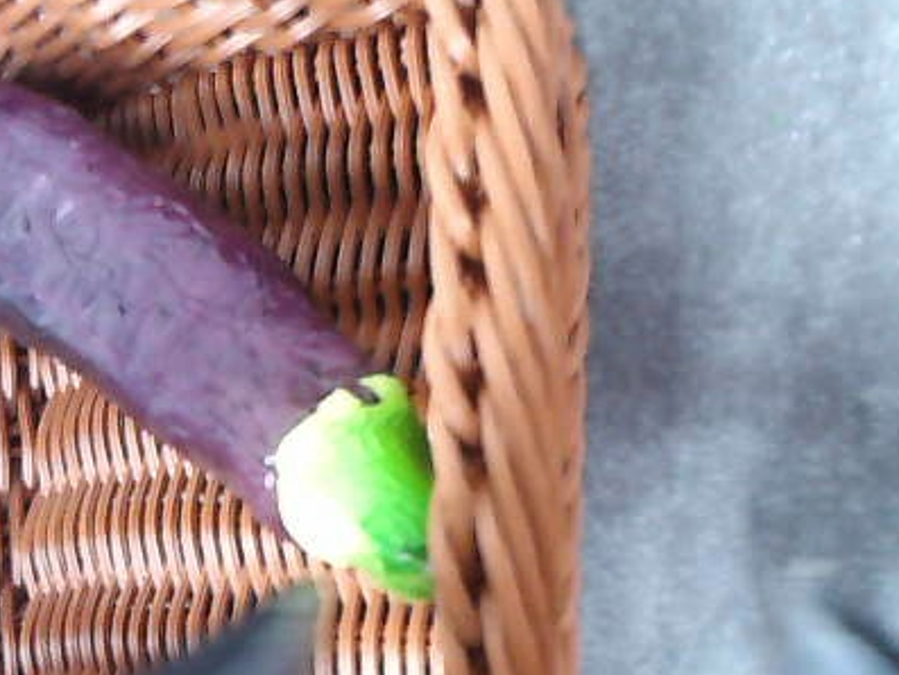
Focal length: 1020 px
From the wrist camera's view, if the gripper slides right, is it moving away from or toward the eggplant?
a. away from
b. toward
a
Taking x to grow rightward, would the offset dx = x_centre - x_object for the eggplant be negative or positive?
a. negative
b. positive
b
